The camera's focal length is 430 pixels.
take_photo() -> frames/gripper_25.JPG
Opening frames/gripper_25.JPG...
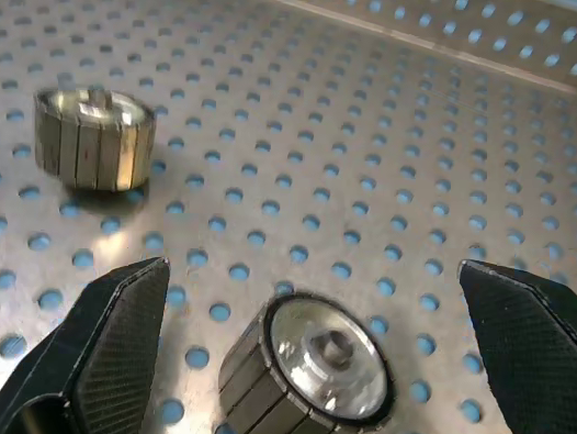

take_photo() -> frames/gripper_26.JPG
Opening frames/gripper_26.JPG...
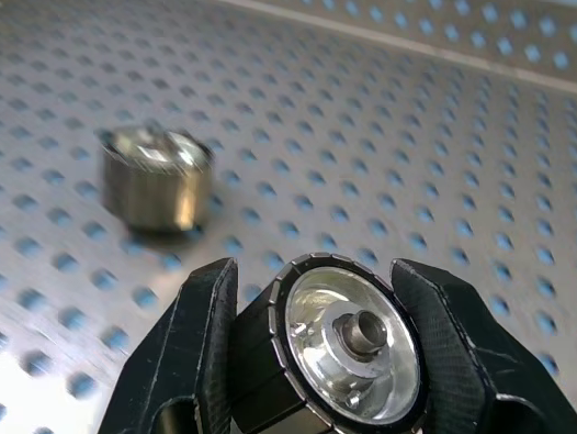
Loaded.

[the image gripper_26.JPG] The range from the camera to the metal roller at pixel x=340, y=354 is 8.2 centimetres.
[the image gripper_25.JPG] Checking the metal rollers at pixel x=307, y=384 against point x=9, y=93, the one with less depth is the metal rollers at pixel x=307, y=384.
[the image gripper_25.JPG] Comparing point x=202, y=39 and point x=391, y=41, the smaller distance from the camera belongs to point x=202, y=39.
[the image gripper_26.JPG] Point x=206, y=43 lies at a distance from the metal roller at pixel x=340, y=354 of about 23.2 centimetres.
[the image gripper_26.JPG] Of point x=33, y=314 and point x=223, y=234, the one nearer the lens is point x=33, y=314.
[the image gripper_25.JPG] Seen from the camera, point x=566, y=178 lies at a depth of 22.1 centimetres.
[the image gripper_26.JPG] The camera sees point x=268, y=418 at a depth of 8.1 centimetres.
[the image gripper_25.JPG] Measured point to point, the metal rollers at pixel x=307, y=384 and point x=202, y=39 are 20.5 centimetres apart.
